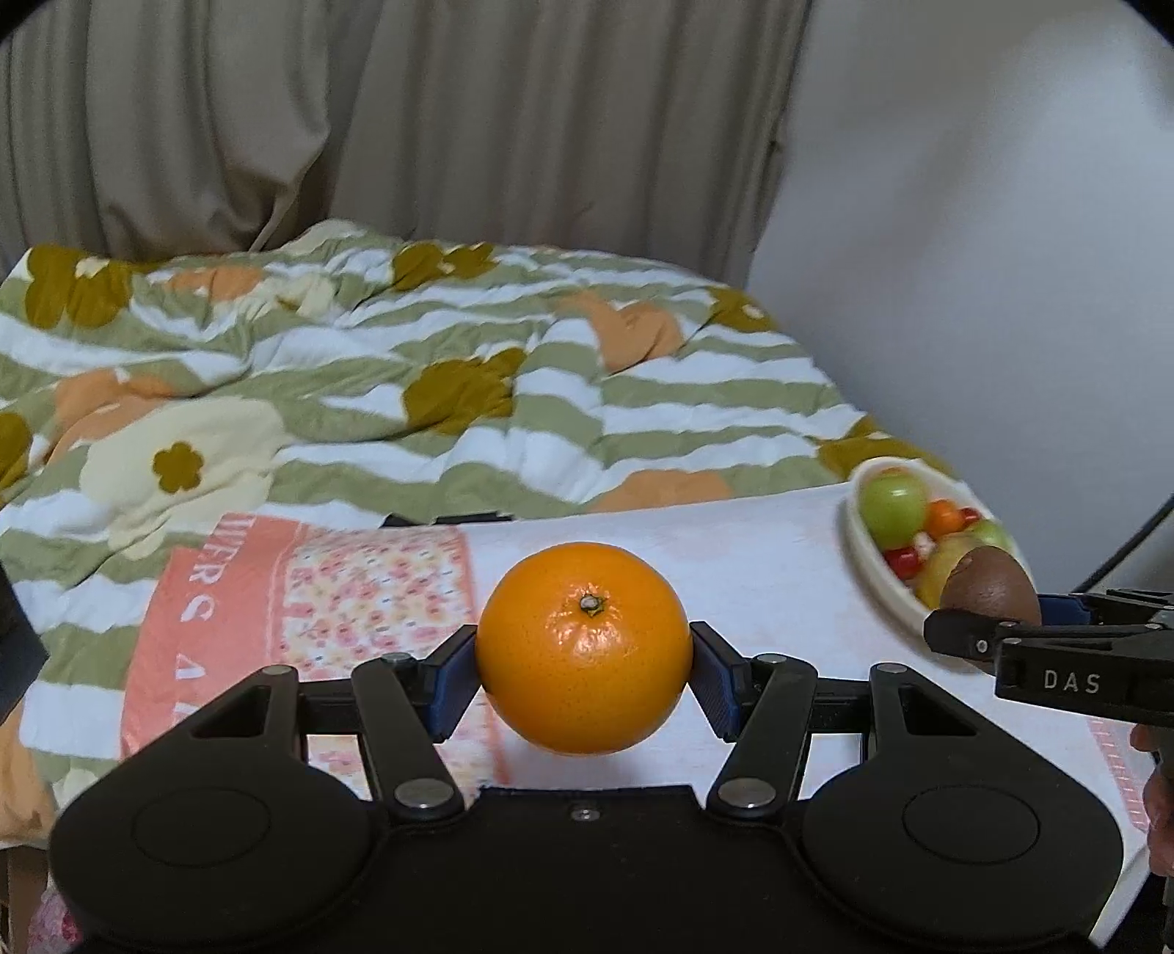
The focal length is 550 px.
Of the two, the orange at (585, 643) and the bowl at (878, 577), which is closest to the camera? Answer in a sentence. The orange sits closer.
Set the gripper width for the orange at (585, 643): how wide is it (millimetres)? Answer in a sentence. My estimate is 53 millimetres.
